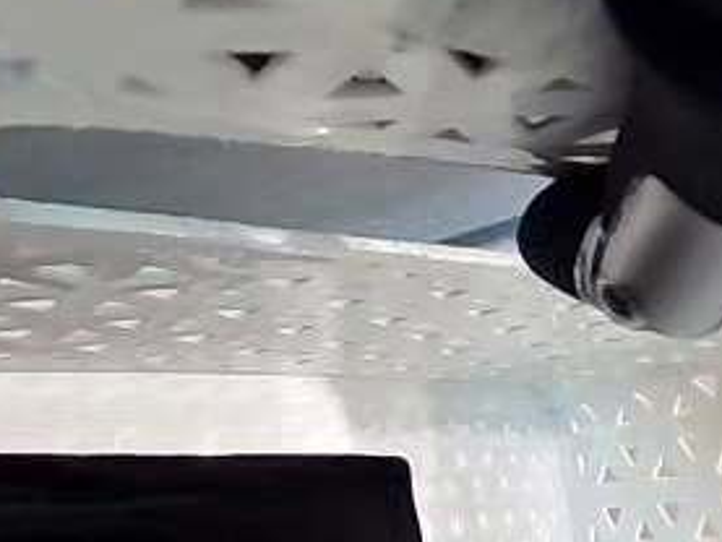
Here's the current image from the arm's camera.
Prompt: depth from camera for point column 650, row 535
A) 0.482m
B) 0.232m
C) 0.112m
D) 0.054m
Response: B) 0.232m

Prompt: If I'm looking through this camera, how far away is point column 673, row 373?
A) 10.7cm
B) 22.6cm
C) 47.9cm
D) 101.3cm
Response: B) 22.6cm

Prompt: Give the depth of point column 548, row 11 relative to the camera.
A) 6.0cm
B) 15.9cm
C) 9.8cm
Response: A) 6.0cm

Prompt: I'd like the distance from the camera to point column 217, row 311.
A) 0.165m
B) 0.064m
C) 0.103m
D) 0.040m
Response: A) 0.165m

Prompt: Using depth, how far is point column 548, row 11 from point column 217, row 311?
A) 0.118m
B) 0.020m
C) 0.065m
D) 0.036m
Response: A) 0.118m

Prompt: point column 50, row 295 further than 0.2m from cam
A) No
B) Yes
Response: A) No

